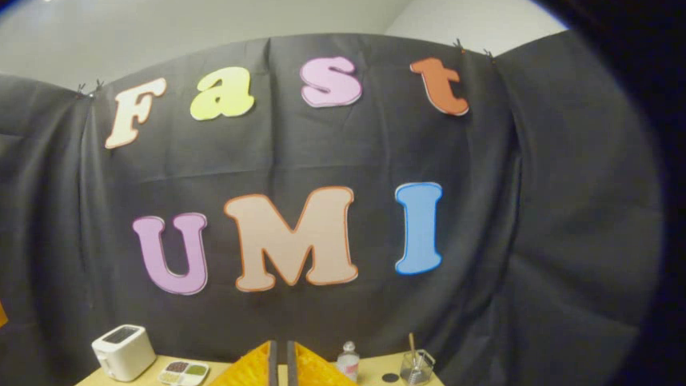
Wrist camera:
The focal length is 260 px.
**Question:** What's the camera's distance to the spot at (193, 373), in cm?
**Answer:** 50.4 centimetres

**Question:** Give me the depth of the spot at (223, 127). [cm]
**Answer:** 70.4 centimetres

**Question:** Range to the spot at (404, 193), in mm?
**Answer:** 760 millimetres

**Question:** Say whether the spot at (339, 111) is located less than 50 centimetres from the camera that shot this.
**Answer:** no

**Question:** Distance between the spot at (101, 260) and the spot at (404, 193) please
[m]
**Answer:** 1.087 metres

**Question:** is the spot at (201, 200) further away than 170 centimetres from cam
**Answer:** no

